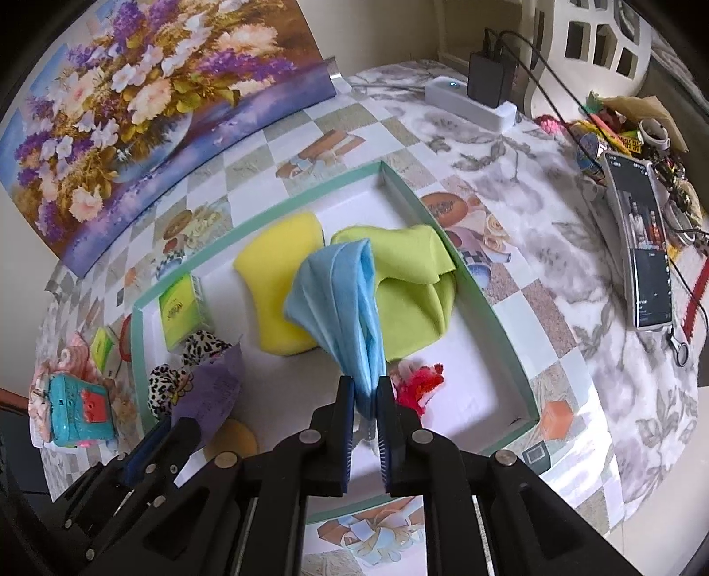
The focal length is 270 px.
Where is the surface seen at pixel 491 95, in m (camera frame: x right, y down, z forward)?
(0.146, -0.239, 0.202)

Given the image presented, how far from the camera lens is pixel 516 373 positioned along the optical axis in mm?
146

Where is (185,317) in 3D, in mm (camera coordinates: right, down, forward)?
(-149, 5, 199)

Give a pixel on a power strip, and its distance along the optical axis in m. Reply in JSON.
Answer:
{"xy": [470, 106], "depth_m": 0.231}

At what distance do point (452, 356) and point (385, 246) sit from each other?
3.44 inches

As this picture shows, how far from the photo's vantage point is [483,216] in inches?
8.10

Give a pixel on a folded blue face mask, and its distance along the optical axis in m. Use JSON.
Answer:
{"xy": [340, 292], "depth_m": 0.118}

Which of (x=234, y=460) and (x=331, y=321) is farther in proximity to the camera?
(x=331, y=321)

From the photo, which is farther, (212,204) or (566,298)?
(212,204)

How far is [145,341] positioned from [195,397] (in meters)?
0.15

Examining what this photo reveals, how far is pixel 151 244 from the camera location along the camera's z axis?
28.4 cm

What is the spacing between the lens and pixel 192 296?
0.682ft

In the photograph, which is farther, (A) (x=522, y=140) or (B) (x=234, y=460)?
(A) (x=522, y=140)

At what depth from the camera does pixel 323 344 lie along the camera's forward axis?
0.413 feet

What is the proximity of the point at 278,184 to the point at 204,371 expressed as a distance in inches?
8.34

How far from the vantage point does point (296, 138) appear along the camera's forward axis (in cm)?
28.3

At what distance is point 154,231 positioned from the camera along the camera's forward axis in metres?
0.29

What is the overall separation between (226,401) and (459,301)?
6.65 inches

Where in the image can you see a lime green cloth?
[411,284]

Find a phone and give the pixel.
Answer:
(643, 248)

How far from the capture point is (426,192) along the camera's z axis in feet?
0.73
